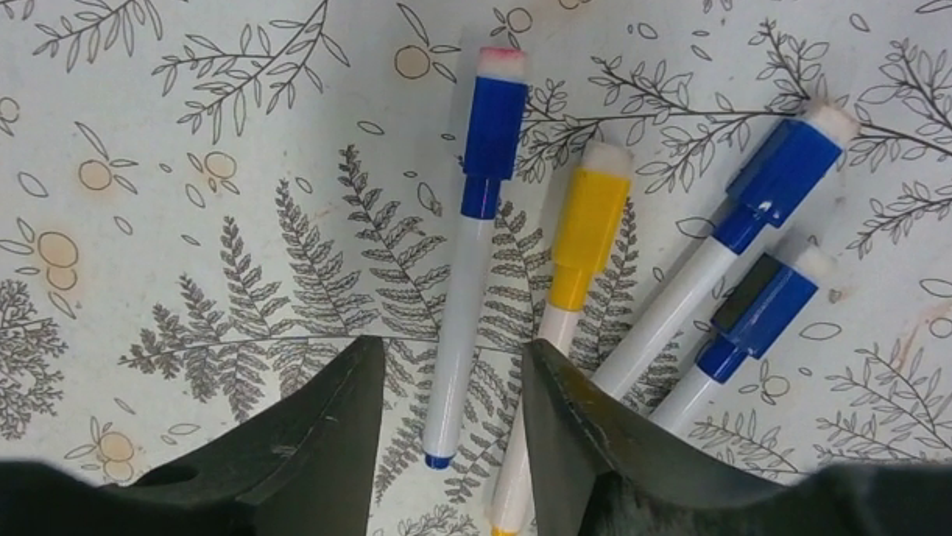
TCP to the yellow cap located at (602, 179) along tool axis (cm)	3.8
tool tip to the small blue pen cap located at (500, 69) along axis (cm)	5.3
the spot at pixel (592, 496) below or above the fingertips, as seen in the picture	below
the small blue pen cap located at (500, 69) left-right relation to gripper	right
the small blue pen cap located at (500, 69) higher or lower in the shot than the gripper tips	higher
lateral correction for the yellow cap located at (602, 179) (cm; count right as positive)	+3.6
